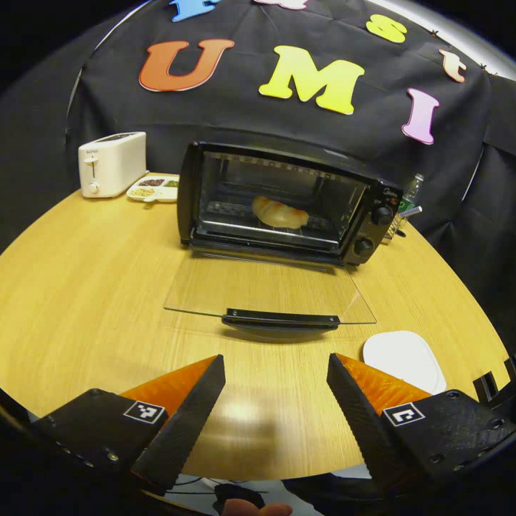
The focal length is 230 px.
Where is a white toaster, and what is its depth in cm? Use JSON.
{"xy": [111, 156], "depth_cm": 33.0}
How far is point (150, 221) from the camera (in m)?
0.378
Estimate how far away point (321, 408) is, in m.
0.192
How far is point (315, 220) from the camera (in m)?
0.409
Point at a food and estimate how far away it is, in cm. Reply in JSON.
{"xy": [280, 216], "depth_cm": 35.7}
